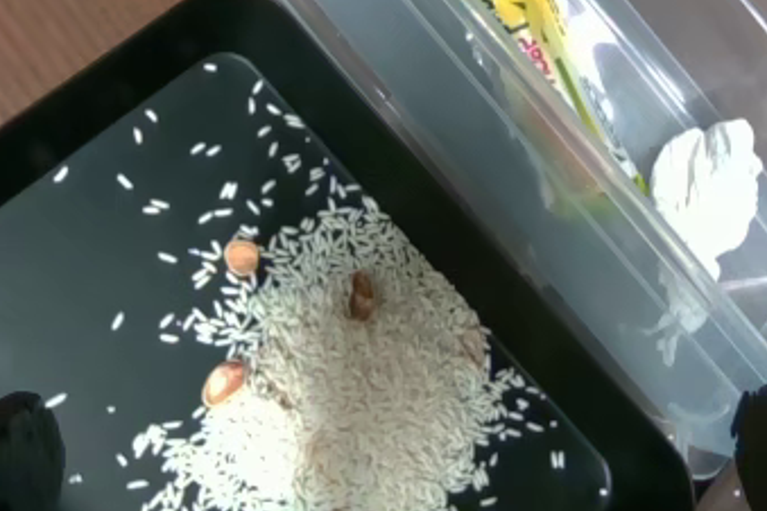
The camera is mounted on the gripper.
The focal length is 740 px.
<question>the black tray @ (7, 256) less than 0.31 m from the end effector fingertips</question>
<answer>yes</answer>
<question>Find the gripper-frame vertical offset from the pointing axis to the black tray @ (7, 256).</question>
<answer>down 0.069 m</answer>
